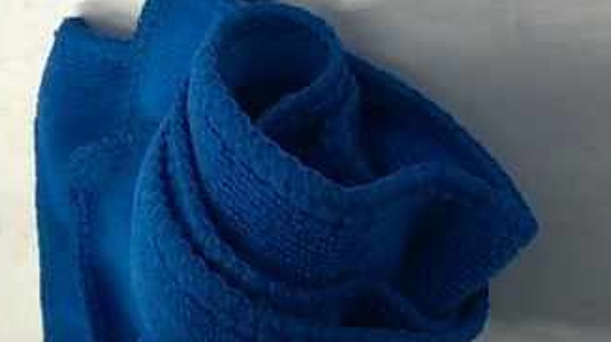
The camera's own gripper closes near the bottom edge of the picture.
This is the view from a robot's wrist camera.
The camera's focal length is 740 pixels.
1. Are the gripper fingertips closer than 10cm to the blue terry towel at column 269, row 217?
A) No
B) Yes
B)
